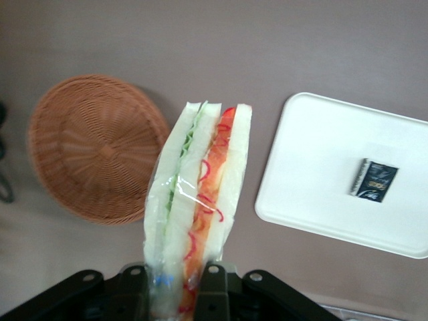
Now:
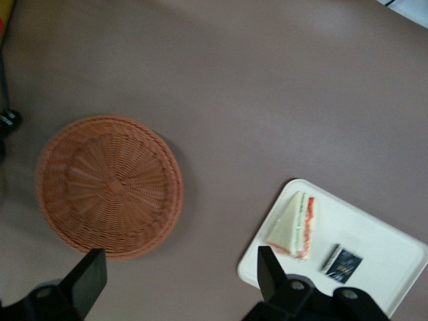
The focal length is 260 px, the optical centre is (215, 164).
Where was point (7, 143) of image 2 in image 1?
[2, 136]
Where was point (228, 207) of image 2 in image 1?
hidden
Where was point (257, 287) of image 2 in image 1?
[282, 225]
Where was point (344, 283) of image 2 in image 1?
[382, 202]
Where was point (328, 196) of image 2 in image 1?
[340, 104]
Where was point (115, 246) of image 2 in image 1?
[123, 211]
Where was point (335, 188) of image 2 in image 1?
[347, 93]
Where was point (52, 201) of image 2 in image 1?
[53, 180]
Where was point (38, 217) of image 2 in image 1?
[52, 199]
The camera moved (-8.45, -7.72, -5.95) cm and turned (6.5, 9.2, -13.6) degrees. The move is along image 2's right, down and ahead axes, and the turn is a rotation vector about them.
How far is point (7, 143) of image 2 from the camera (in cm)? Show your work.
In image 1: (2, 136)
Lens distortion: small
With the camera's turn undone = (2, 136) rotated by (-6.5, -9.2, 13.6) degrees = (-62, 102)
Shift in x = -62 - 7 = -69 px
Pixels from centre = -62 - 215 = -277 px
Depth = (focal length * move right - pixels from centre * move ahead) / shift = (260 * (-8.45) - (-277) * (-5.95)) / (-69) = (-2197 - 1648.15) / (-69) = -3845.15 / (-69) = 55.7 cm
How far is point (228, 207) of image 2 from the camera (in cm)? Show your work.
In image 1: hidden, so can't triangulate
Estimated depth ~ 57.3 cm
